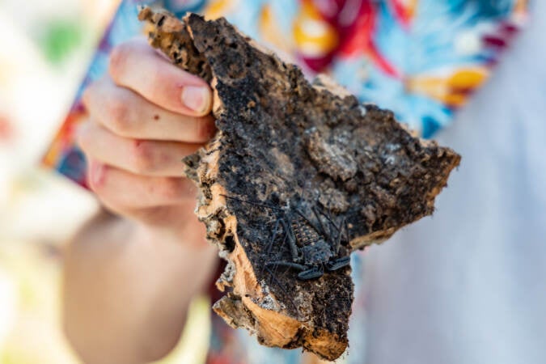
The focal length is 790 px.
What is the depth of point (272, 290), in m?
0.31
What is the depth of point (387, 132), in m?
0.38
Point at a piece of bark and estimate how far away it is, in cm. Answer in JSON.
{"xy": [292, 180], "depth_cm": 34.9}
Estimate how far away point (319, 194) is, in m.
0.35
